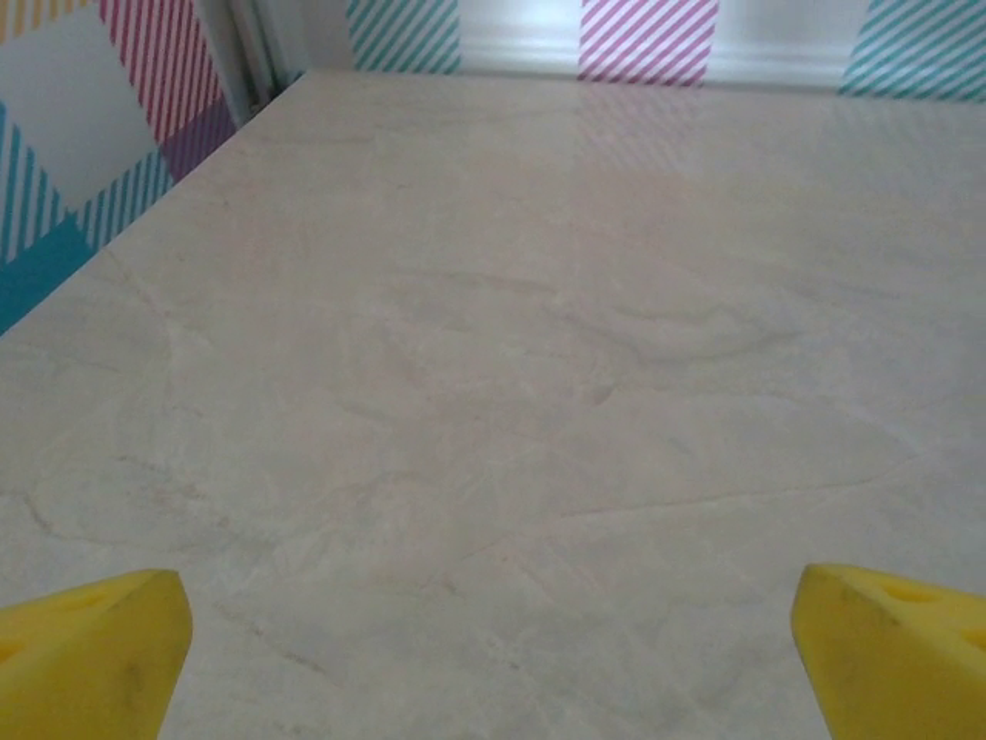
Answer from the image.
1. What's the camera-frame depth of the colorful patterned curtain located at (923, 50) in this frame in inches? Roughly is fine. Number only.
15
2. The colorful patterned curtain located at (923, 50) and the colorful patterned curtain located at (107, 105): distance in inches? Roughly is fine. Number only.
20
